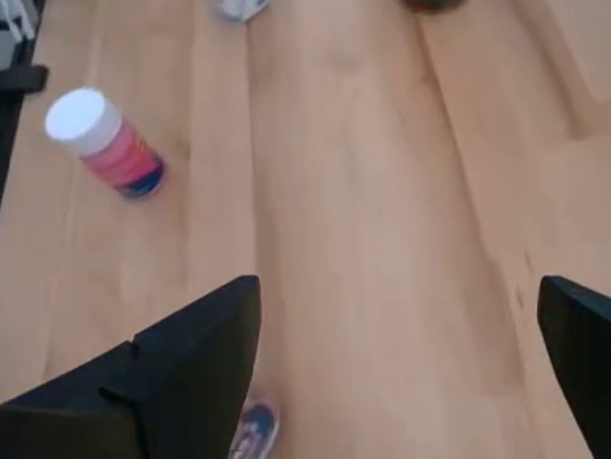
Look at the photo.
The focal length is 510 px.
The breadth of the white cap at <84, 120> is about 1.6 inches.
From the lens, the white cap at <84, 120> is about 11.5 inches away.
